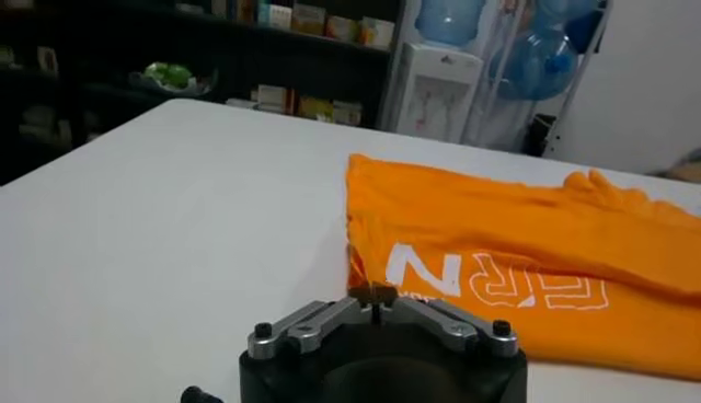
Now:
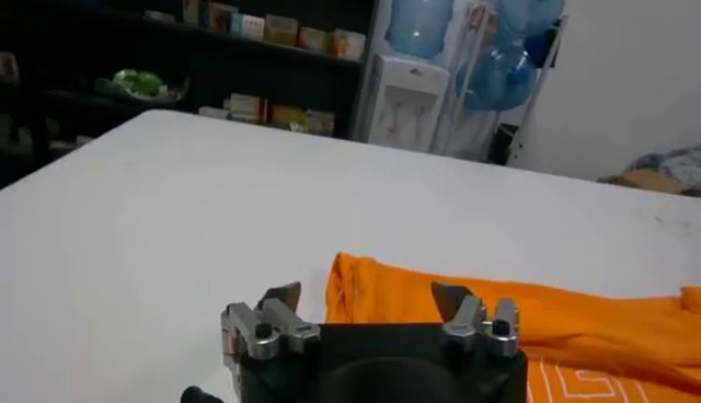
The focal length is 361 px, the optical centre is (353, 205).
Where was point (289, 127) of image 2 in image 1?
[316, 118]
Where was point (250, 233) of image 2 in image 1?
[270, 227]
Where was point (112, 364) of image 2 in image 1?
[113, 371]
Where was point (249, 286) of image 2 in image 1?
[267, 286]
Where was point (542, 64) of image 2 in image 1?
[585, 49]
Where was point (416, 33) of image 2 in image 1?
[448, 19]
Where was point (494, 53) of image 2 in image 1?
[532, 38]
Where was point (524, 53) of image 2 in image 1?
[564, 37]
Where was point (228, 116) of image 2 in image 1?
[254, 107]
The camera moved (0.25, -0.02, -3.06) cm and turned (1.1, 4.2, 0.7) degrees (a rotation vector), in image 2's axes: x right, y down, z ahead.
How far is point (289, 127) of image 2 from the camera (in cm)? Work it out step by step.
Same point in image 1: (316, 118)
Lens distortion: small
Without the rotation = (316, 118) rotated by (-1.1, -4.2, -0.7) degrees = (288, 125)
Disparity in y = 125 − 127 = -2 px, too small to triangulate
Estimated depth ≈ 176.0 cm
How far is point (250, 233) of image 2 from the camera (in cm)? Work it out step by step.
Same point in image 1: (270, 227)
Lens distortion: small
Without the rotation = (270, 227) rotated by (-1.1, -4.2, -0.7) degrees = (242, 236)
Disparity in x = 242 − 250 = -8 px, too small to triangulate
Estimated depth ≈ 33.4 cm
